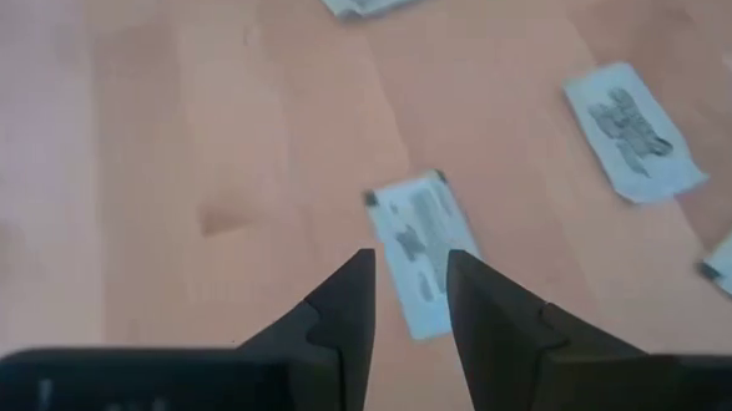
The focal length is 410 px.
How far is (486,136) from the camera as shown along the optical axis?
0.169 m

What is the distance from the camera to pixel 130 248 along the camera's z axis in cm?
17.3

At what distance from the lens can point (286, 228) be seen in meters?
0.167

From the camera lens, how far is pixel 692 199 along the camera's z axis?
5.85 inches

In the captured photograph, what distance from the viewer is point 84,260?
0.174 meters

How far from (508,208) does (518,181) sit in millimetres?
13

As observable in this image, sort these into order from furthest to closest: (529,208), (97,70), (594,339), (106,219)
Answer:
(97,70), (106,219), (529,208), (594,339)

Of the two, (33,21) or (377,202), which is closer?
(377,202)

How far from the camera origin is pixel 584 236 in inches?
5.89

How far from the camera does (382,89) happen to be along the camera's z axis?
0.184m

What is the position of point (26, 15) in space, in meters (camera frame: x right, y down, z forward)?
(-0.195, -0.109, 0.235)

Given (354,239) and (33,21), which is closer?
(354,239)

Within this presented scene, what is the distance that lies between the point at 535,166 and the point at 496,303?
10.7 centimetres

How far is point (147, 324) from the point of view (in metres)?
0.160

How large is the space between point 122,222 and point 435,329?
0.141m

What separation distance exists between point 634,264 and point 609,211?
2.1 cm

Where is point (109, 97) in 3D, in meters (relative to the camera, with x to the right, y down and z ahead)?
(-0.129, -0.054, 0.205)

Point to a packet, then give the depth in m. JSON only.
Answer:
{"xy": [414, 238], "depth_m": 0.158}
